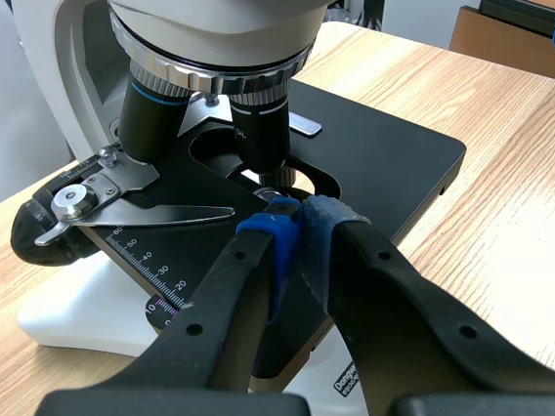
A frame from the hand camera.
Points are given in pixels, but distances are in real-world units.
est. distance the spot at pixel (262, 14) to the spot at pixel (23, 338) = 35.1 cm.
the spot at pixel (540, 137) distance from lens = 46.1 cm.
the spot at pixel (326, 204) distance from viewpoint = 12.1 cm.
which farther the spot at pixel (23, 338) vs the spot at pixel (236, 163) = The spot at pixel (23, 338).
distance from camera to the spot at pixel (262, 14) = 9.7 cm.
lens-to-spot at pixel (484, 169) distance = 42.9 cm.
